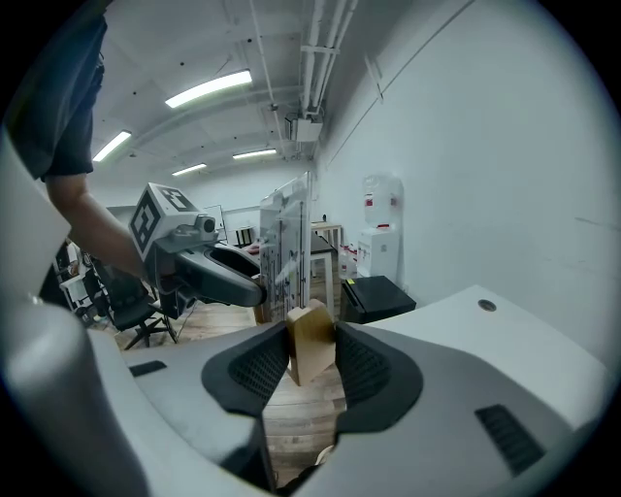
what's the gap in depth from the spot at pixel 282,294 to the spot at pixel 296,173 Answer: That's about 457.7 centimeters.
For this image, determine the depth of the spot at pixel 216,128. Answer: Somewhere near 257.6 centimeters.
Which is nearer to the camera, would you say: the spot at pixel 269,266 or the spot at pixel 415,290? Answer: That's the spot at pixel 269,266.
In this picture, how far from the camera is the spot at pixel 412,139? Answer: Roughly 78.7 centimeters from the viewpoint.
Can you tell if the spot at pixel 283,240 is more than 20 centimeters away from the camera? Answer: no
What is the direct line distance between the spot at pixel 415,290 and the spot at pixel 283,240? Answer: The distance is about 129.2 centimeters.
